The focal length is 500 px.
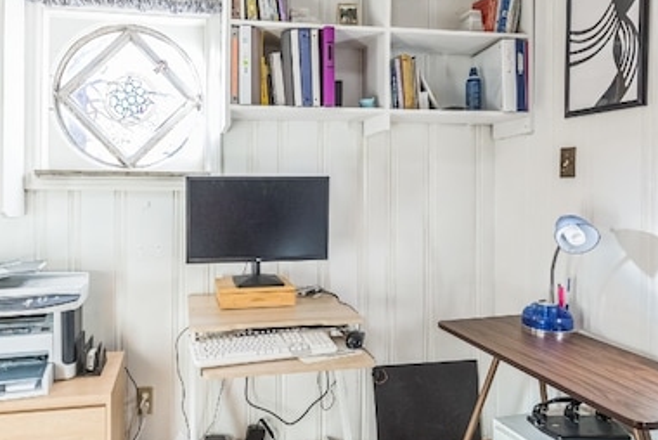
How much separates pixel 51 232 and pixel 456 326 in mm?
1646

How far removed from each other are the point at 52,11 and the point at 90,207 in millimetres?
861

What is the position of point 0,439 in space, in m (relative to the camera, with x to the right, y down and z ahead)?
(-1.07, 0.71, 1.59)

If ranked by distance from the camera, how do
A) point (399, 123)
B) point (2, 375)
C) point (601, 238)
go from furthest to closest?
point (399, 123) > point (601, 238) > point (2, 375)

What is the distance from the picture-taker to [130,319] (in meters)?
2.12

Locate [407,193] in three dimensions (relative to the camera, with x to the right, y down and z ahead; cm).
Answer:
(36, -13, 241)

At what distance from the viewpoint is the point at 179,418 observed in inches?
87.2

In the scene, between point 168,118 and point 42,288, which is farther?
point 168,118

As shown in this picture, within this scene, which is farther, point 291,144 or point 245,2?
point 291,144

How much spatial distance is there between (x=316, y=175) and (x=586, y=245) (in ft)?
3.29

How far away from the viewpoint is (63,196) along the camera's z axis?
1.99 meters

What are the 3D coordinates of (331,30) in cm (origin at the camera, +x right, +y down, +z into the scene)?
(0, -74, 194)

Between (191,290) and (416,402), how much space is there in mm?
1158

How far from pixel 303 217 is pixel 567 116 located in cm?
109

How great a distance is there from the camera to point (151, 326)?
7.06 feet

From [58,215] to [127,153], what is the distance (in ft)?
1.28

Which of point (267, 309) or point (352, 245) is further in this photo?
point (352, 245)

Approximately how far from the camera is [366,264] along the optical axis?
2390mm

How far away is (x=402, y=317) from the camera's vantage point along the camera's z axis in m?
2.46

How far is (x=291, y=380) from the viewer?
234 centimetres

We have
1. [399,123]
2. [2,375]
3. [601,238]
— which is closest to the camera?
[2,375]

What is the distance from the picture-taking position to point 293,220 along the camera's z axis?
206cm

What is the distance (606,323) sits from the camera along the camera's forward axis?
193 cm
